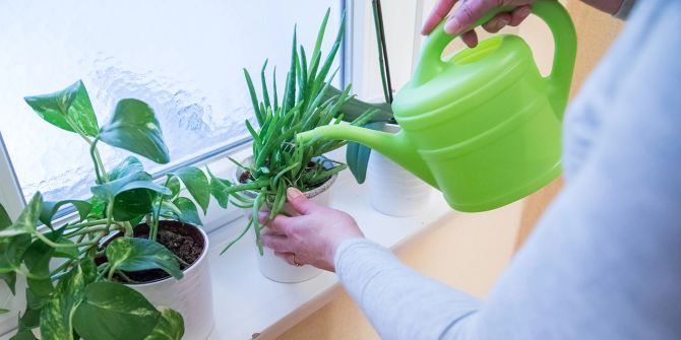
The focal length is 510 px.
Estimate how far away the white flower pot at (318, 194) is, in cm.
58.3
